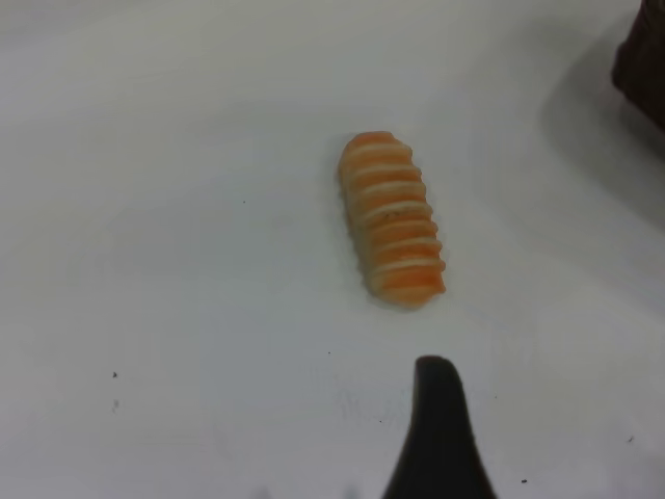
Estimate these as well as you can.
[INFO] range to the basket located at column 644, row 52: 19.8 inches
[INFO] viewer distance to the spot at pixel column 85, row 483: 16.5 inches
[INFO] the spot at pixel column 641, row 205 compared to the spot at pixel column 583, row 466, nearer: The spot at pixel column 583, row 466
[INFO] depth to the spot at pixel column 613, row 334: 19.4 inches
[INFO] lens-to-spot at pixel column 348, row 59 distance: 22.4 inches
